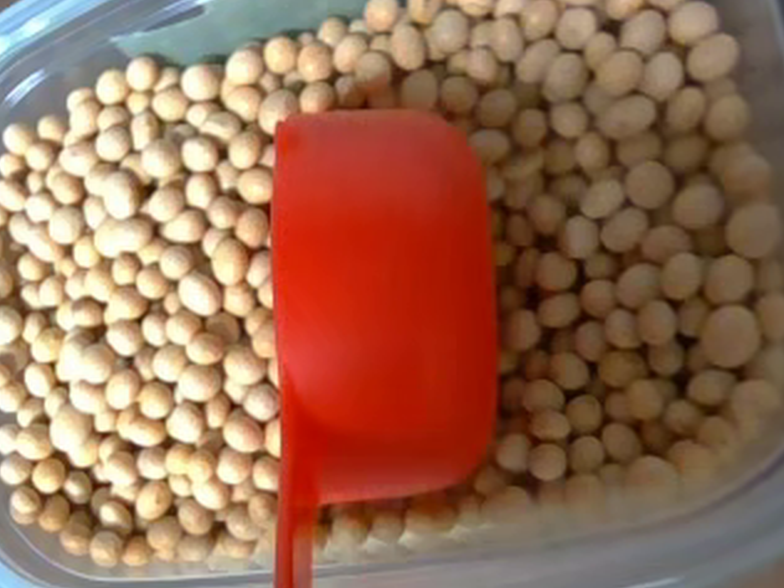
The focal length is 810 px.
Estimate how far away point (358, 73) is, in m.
0.140
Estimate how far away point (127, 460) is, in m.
0.146
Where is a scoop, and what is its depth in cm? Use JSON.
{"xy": [383, 286], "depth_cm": 10.6}
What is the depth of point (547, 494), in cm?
12.7
